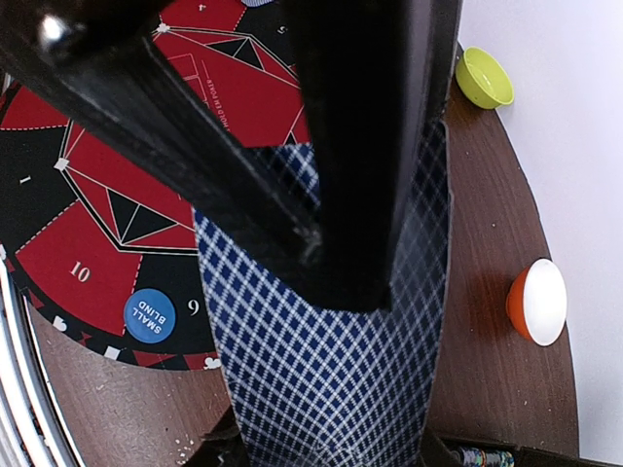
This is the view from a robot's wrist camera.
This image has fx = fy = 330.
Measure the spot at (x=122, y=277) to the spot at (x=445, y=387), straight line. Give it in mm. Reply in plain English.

Around 370mm.

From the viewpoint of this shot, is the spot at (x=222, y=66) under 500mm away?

Yes

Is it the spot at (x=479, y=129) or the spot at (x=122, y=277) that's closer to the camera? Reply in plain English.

The spot at (x=122, y=277) is nearer.

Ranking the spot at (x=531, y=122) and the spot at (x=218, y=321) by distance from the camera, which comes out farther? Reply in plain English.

It would be the spot at (x=531, y=122).

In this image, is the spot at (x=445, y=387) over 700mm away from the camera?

No

